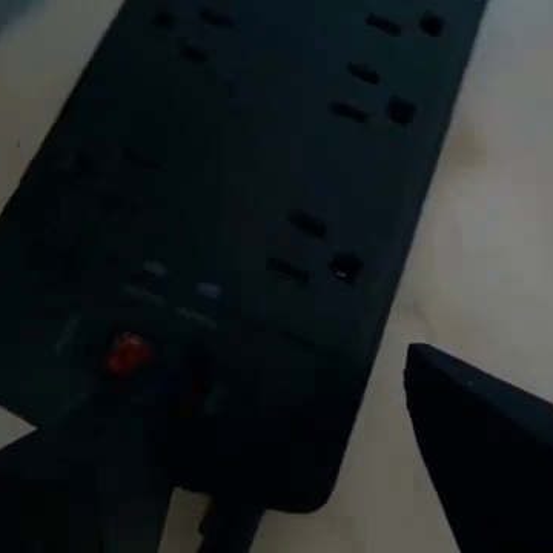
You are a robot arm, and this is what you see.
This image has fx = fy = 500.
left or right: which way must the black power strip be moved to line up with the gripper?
Right.
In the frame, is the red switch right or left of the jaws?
Left.
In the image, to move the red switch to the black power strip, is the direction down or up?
Up.
